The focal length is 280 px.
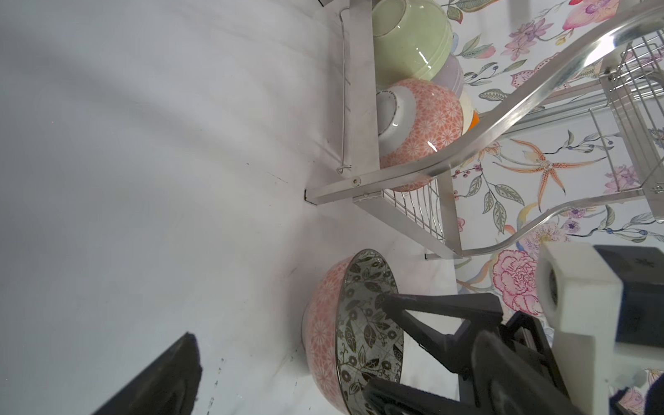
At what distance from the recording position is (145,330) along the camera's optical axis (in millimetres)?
146

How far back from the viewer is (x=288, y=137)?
0.851 feet

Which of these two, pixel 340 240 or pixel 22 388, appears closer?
pixel 22 388

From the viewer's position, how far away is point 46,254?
0.119m

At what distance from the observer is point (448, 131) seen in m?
0.253

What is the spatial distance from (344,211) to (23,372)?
256 mm

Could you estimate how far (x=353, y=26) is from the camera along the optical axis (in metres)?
0.313

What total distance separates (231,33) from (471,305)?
265 millimetres

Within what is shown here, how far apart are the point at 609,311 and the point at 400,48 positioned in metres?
0.273

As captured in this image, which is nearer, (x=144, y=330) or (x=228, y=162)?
(x=144, y=330)

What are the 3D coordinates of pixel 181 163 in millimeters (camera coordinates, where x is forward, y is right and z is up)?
(172, -92, 25)

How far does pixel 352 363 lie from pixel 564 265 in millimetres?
166

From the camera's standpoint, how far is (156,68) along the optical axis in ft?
0.544

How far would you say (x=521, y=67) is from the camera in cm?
66.1

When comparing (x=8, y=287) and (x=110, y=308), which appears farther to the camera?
(x=110, y=308)

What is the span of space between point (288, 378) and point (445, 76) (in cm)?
35.3

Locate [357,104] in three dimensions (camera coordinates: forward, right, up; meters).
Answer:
(0.279, 0.026, 0.099)

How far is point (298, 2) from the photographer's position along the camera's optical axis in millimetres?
308

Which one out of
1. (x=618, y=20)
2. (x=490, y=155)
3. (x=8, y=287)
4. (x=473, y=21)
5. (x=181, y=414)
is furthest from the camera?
(x=490, y=155)

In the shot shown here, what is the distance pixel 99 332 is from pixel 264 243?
0.105m

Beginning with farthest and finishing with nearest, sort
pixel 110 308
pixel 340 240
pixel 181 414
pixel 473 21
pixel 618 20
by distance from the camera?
pixel 473 21 > pixel 340 240 > pixel 618 20 > pixel 110 308 > pixel 181 414

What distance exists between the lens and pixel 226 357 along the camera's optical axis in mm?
180

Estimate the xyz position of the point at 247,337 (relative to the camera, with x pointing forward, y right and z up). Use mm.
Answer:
(194, -57, -81)
